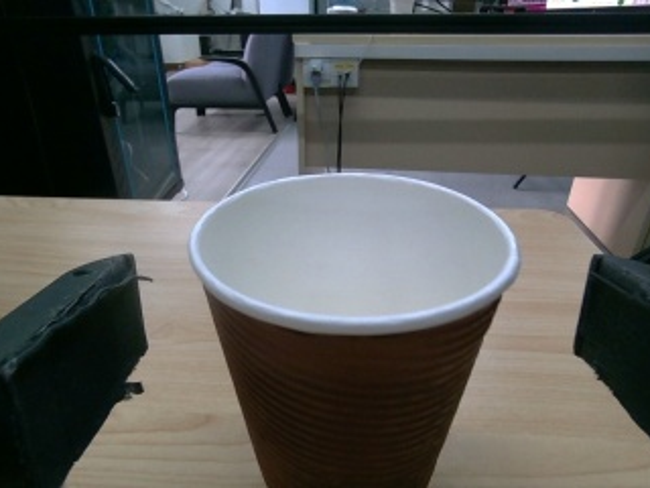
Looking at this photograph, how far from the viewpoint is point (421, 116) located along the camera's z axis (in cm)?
140.0

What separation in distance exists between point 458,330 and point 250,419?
0.068 m

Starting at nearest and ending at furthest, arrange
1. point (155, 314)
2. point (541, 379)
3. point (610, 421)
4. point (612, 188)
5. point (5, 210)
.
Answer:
point (610, 421) < point (541, 379) < point (155, 314) < point (5, 210) < point (612, 188)

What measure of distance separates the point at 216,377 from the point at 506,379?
0.146 meters

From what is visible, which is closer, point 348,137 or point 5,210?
point 5,210

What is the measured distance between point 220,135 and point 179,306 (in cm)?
302.8

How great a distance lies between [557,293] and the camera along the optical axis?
0.939 ft

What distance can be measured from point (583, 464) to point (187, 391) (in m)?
0.177

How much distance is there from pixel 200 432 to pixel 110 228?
0.238 m

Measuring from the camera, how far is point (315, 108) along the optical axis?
1401 millimetres

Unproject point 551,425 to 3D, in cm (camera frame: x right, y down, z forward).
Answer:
(10.1, 8.1, 19.6)

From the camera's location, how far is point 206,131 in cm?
323.5

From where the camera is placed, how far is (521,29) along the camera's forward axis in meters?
0.921

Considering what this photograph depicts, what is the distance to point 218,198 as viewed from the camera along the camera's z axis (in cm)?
211.8

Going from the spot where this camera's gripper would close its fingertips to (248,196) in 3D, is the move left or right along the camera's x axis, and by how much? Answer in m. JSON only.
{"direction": "left", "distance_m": 0.033}

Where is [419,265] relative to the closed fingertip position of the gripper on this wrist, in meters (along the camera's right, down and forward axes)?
(0.025, 0.001, 0.043)

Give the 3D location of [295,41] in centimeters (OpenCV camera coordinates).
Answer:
(-8.8, -60.1, 130.7)

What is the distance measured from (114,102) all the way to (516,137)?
1286mm

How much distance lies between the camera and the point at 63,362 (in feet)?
0.217

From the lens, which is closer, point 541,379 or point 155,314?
point 541,379

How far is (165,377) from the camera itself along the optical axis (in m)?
0.222

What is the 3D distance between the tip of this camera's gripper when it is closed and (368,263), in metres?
0.053

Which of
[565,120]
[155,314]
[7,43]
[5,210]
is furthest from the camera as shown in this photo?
[565,120]

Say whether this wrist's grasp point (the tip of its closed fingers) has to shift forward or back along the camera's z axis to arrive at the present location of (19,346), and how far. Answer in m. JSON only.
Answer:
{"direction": "back", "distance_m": 0.054}

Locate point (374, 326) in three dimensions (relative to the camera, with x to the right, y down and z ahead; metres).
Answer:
(0.010, 0.016, 0.087)

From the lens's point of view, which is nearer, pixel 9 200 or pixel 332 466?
pixel 332 466

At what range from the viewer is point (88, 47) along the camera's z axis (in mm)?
1269
